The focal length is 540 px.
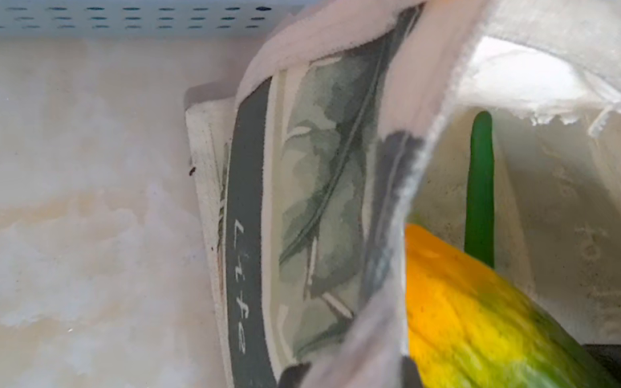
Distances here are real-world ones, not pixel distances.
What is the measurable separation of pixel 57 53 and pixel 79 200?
71 millimetres

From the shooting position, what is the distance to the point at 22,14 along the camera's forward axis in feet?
0.76

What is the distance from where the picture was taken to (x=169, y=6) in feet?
0.75

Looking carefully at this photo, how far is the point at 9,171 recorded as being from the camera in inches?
10.63

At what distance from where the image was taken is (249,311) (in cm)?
17.5

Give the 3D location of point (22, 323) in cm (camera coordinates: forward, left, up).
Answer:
(27.2, 13.3, -5.3)

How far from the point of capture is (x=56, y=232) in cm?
27.6

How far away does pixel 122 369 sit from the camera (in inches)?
11.19

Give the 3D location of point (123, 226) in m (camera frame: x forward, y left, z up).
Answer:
(0.284, 0.093, -0.013)

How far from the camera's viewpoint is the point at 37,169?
27.3 cm

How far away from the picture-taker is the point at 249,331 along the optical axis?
0.583ft

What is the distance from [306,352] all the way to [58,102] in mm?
201

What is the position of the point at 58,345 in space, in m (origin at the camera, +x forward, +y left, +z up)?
(0.277, 0.117, -0.063)

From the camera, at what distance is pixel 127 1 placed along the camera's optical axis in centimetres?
21.7

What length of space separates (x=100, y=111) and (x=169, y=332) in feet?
0.36
